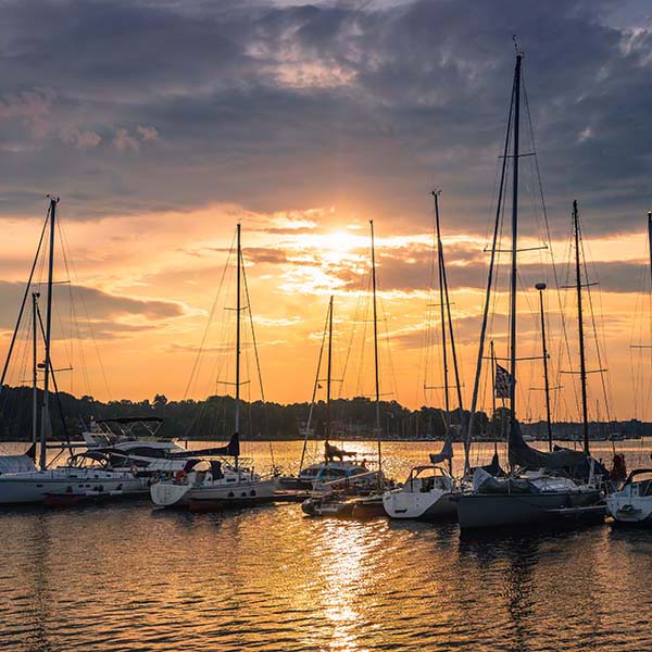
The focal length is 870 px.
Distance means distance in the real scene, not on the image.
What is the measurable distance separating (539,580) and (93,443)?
5287 centimetres

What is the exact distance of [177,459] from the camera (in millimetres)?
70938

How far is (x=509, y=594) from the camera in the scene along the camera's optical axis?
28906 mm

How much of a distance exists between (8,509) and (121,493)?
8.73 meters

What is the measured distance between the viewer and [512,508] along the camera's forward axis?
41969 mm

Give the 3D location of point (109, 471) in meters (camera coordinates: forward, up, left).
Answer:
(65.12, -10.87, 16.25)

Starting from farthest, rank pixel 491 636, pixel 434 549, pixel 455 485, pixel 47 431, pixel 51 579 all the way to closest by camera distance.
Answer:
pixel 47 431, pixel 455 485, pixel 434 549, pixel 51 579, pixel 491 636

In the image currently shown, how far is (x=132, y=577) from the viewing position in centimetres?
3194

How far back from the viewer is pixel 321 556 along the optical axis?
37.2 meters

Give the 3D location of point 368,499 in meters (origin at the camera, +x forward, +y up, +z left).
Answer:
(52.16, -10.40, -2.58)

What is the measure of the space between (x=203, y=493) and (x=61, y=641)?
33280mm

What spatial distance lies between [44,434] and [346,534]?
90.8ft

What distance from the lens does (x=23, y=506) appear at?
5716 cm

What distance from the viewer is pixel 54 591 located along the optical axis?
2923 cm

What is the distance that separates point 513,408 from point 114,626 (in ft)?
80.6

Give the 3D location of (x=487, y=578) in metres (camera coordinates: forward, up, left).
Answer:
(31.84, -9.26, -5.91)

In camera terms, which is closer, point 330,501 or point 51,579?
point 51,579

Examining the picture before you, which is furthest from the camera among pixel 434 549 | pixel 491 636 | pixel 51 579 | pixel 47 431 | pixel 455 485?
pixel 47 431

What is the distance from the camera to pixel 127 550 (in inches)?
1535

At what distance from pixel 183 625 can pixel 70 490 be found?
37309mm

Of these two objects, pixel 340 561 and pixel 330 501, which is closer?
pixel 340 561

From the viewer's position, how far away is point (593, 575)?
3241 cm

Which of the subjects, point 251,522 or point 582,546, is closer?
point 582,546
